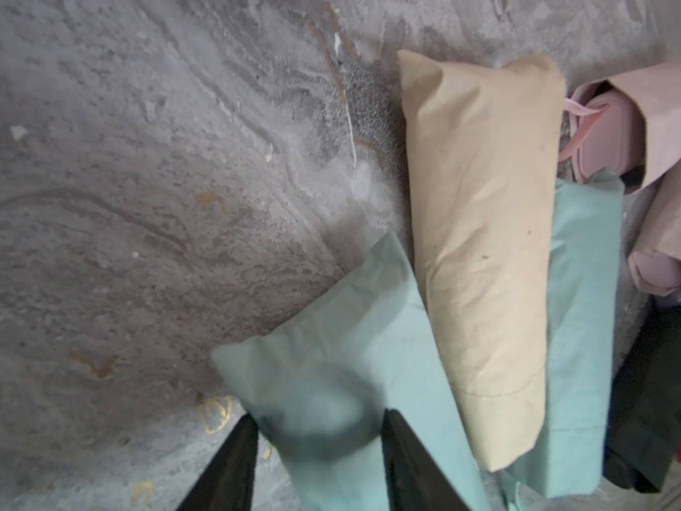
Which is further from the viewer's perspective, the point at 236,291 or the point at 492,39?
the point at 492,39

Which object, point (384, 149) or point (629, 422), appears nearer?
point (384, 149)

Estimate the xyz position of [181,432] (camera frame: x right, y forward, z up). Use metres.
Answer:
(-0.058, 0.100, -0.061)

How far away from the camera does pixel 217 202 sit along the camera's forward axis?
3.95 inches

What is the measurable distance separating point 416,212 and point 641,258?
0.916 ft

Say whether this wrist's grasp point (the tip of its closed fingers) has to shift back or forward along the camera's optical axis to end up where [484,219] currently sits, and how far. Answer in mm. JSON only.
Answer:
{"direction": "forward", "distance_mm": 20}

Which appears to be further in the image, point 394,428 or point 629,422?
point 629,422

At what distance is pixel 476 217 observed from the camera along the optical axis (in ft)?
0.38

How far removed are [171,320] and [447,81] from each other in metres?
0.13

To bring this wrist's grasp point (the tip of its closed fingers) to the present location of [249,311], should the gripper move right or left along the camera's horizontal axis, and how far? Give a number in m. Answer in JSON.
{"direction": "left", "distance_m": 0.029}

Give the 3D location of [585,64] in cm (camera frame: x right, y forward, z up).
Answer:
(16.9, 21.6, 12.4)

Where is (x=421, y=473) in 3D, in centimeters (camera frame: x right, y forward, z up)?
(1.8, 6.6, -4.7)

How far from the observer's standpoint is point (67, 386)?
8.2 centimetres

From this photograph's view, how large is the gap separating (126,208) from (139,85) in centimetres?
3.6

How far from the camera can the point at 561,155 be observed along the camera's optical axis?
7.81 inches

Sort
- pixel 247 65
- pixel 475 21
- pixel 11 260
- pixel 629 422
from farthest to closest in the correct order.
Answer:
pixel 629 422 → pixel 475 21 → pixel 247 65 → pixel 11 260

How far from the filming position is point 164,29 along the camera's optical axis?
8.9cm

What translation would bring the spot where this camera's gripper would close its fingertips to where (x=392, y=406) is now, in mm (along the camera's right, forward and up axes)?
(24, 5, 4)

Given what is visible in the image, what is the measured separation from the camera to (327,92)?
11.9cm

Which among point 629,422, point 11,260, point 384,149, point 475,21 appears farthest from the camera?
point 629,422

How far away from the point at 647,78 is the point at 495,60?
11.1cm

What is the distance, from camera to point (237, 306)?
107 mm

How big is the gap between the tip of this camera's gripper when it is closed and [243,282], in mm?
54

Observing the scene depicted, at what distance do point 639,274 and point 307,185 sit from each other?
34.0 cm

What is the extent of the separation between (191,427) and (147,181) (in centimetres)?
8.3

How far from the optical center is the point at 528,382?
0.13 m

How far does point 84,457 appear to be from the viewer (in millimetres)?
85
